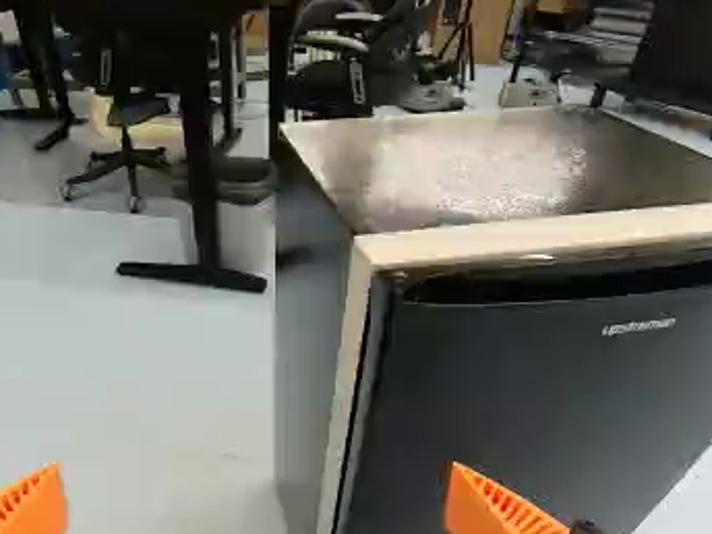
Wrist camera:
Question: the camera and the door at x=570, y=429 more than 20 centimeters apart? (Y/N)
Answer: Y

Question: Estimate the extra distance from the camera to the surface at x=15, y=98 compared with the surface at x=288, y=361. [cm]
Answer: 284 centimeters

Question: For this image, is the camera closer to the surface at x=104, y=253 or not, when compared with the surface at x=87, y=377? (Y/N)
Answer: N

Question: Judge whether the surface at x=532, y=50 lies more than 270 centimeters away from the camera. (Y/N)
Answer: Y

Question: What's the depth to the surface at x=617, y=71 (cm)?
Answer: 425 centimeters

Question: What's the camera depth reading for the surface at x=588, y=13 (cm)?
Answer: 489 centimeters

